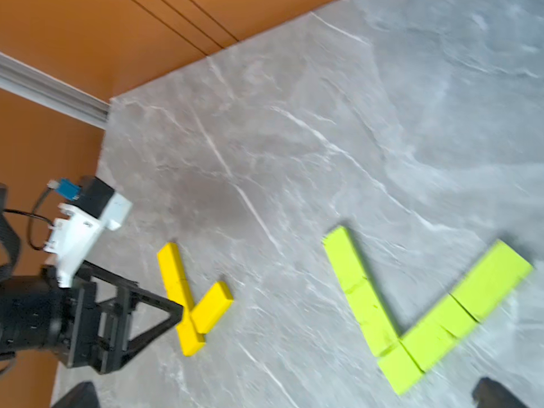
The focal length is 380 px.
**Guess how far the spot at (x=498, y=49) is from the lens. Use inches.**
14.2

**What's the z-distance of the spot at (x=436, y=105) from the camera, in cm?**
38.8

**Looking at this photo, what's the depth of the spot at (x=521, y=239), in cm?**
31.4

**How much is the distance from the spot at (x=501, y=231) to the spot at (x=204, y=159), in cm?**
42.5

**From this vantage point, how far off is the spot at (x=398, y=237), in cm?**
38.2

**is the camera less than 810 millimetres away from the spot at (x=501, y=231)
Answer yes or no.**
Yes

